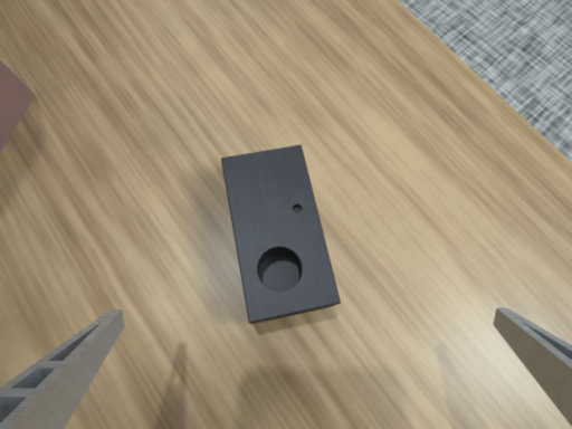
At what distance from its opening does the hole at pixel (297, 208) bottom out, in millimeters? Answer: 4
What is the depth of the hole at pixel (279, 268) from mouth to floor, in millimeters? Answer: 17
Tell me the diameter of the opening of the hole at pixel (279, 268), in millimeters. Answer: 18
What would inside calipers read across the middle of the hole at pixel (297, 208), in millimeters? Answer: 4
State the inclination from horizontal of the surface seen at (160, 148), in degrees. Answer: 0
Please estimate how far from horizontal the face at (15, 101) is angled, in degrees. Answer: 90
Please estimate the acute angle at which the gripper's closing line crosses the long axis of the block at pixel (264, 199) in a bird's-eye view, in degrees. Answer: 78
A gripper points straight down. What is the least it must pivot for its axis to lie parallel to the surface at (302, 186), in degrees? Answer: 90
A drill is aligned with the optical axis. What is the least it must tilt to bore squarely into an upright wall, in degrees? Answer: 72
